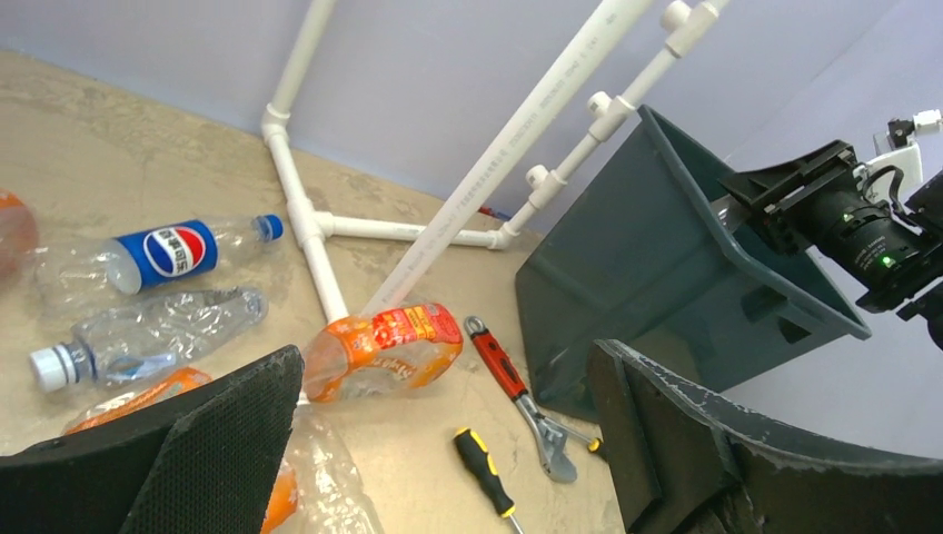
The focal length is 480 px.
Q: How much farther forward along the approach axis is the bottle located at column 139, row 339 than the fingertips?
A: 0.141m.
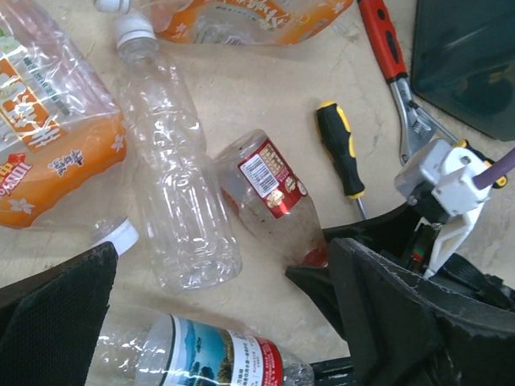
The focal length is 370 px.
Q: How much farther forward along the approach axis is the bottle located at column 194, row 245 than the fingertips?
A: 0.051m.
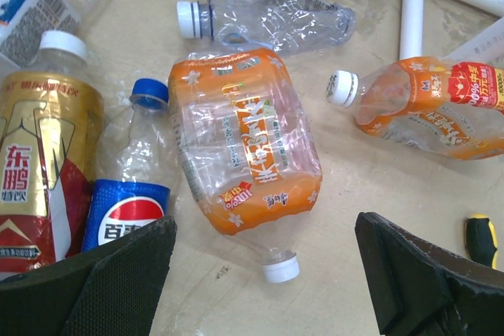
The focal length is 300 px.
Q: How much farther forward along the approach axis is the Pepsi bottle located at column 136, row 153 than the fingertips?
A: 0.089m.
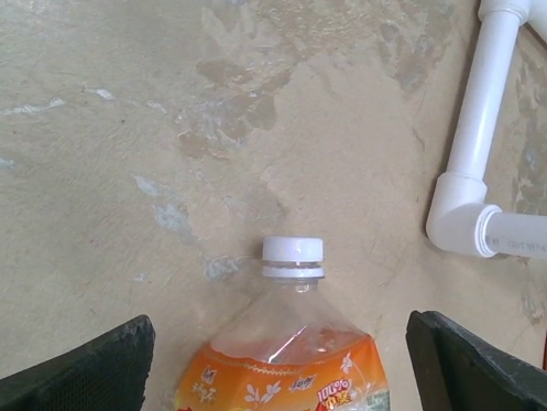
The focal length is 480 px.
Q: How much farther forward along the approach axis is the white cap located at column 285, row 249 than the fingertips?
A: 0.068m.
